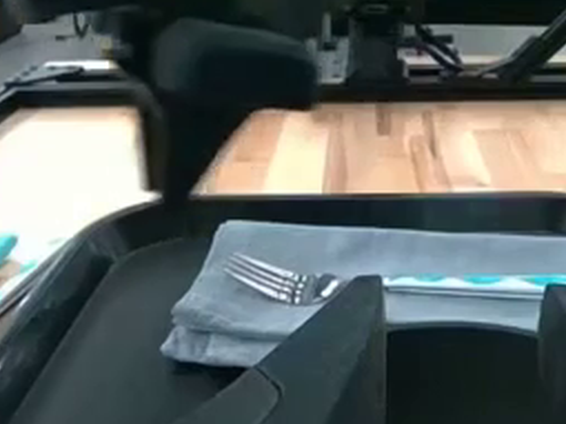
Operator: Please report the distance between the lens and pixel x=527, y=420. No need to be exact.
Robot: 31 cm
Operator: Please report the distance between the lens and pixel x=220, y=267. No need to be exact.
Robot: 43 cm
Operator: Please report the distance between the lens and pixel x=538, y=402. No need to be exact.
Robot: 32 cm
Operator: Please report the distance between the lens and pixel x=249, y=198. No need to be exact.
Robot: 50 cm
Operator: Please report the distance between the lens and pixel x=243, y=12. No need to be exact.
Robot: 28 cm
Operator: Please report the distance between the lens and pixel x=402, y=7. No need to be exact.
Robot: 69 cm
